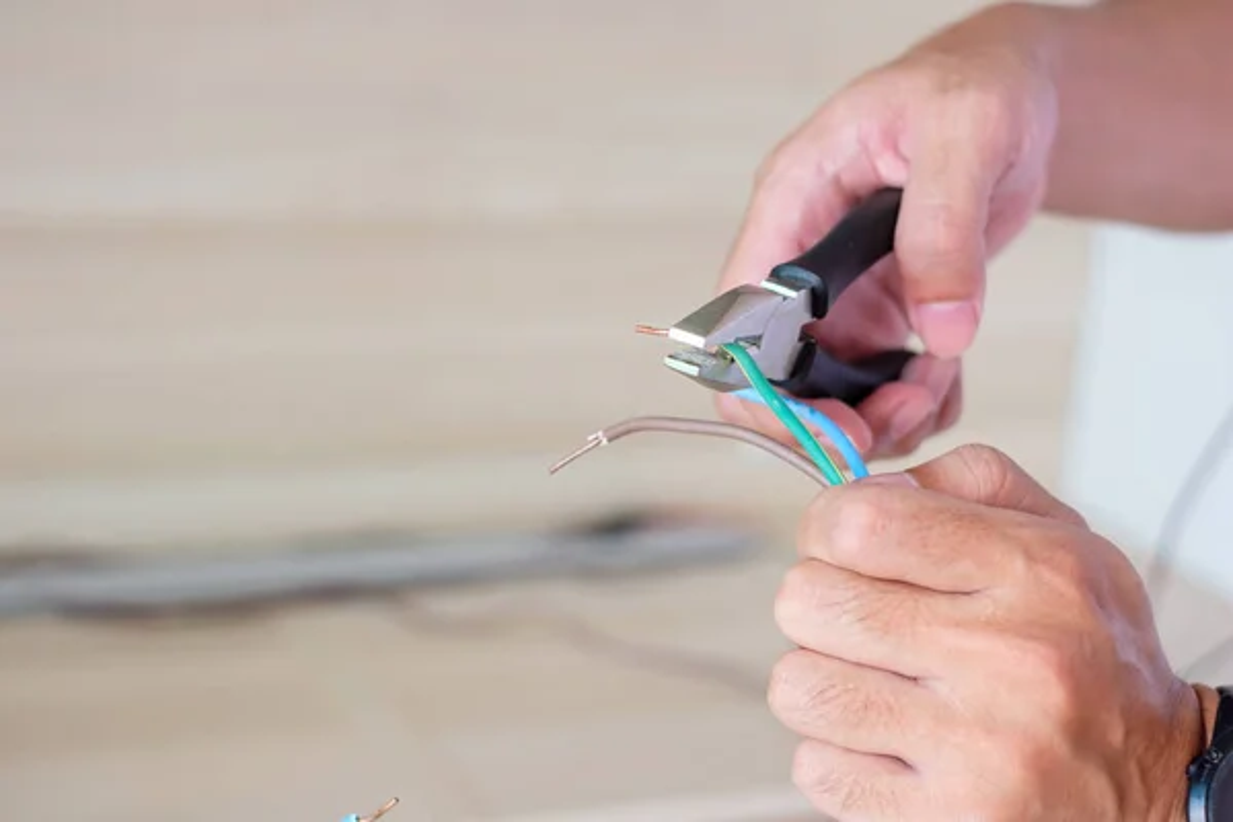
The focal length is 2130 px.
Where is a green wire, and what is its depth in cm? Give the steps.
Pixel: (783, 412)
Edge pixels: (728, 344), (841, 483)
Size in the image = √((841 − 728)² + (483 − 344)²) = 179 px
True size ≈ 4.7 cm
Depth = focal length × true size ÷ size in the image = 2130 × 4.7 ÷ 179 = 55.9 cm
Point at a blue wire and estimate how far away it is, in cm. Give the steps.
Pixel: (823, 428)
Edge pixels: (746, 389), (868, 467)
Size in the image = √((868 − 746)² + (467 − 389)²) = 145 px
True size ≈ 3.9 cm
Depth = focal length × true size ÷ size in the image = 2130 × 3.9 ÷ 145 = 57.3 cm
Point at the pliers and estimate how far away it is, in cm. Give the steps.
Pixel: (792, 313)
Edge pixels: (701, 383), (901, 202)
Size in the image = √((901 − 701)² + (383 − 202)²) = 270 px
True size ≈ 7.4 cm
Depth = focal length × true size ÷ size in the image = 2130 × 7.4 ÷ 270 = 58.4 cm
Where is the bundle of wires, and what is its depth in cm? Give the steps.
Pixel: (755, 438)
Edge pixels: (557, 463), (857, 451)
Size in the image = √((857 − 557)² + (463 − 451)²) = 300 px
True size ≈ 7.9 cm
Depth = focal length × true size ÷ size in the image = 2130 × 7.9 ÷ 300 = 56.1 cm
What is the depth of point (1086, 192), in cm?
78.6
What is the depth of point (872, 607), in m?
0.529
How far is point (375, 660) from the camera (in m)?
0.855
